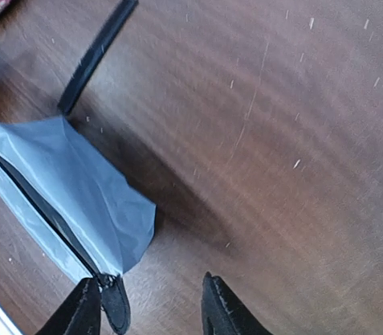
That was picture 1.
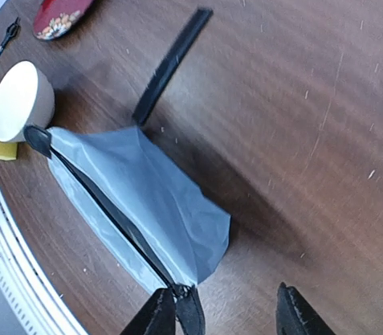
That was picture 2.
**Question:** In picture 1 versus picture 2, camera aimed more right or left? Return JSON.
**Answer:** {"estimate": "right"}

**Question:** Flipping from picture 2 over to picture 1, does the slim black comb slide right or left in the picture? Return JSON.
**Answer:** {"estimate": "left"}

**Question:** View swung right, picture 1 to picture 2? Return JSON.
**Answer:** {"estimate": "no"}

